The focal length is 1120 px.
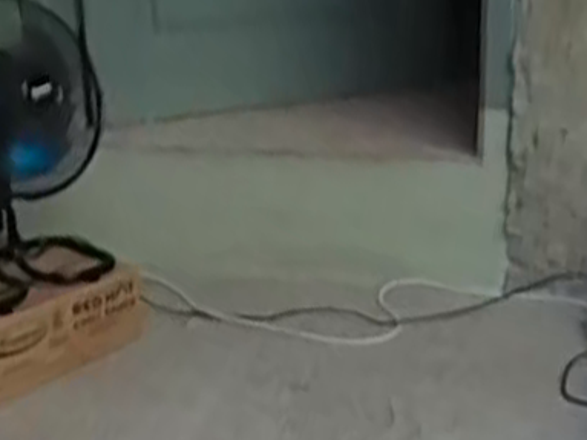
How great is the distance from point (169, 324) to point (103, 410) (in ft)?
0.901

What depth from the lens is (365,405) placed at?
1.562 m

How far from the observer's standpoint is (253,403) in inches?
63.21

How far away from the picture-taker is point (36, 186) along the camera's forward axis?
58.68 inches

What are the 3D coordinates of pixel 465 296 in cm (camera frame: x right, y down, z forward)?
(29.2, 13.0, 189.7)

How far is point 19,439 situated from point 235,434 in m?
0.280

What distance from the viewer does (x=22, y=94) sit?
137.8 cm

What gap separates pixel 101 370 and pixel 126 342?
111 millimetres

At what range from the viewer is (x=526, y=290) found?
6.154 ft

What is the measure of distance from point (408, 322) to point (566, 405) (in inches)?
12.27

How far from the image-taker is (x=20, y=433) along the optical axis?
1.474 metres

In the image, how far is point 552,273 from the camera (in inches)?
73.66

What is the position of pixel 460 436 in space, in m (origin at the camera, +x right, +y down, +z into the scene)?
(0.229, 0.297, 1.526)

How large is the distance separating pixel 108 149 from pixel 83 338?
37.0 centimetres

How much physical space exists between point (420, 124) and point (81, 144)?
23.84 inches

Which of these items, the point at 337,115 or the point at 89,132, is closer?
the point at 89,132

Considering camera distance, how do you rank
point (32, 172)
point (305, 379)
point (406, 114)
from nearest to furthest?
point (32, 172)
point (305, 379)
point (406, 114)

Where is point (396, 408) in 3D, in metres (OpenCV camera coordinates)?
(0.143, 0.263, 1.557)

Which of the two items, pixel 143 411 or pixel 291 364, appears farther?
pixel 291 364

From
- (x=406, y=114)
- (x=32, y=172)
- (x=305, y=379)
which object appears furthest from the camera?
(x=406, y=114)

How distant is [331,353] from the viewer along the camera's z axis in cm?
171.9

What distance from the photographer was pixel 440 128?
179.6 centimetres

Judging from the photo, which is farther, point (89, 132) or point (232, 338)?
point (232, 338)
